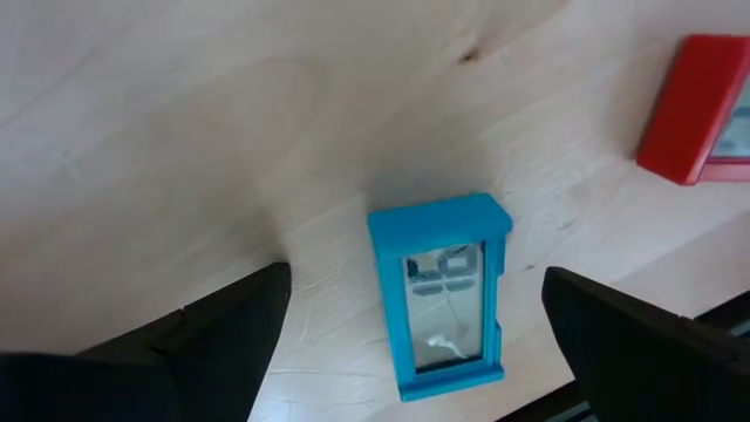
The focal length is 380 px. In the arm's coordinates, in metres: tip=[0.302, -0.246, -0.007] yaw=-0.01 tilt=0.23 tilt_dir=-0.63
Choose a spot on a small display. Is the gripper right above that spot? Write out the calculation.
Small display: at (443, 271)
Where the gripper would land: (413, 280)
Offset right in the image: about 0.007 m
Offset up in the image: about 0.005 m
Image right, in the arm's axes = (cos(yaw), sin(yaw)) = (cos(-0.01), sin(-0.01)) = (1.000, -0.010)
Image up, in the arm's axes = (-sin(yaw), cos(yaw)) = (0.010, 1.000)
Move = offset right * image right + offset up * image up = 0.007 * (1.000, -0.010) + 0.005 * (0.010, 1.000) = (0.007, 0.005) m
Goal = tip + move = (0.302, -0.246) + (0.007, 0.005) = (0.309, -0.241) m
Length of the move = sqrt(0.007^2 + 0.005^2) = 0.009 m
Lined up (within 0.02 m)? 0.009 < 0.02, so yes
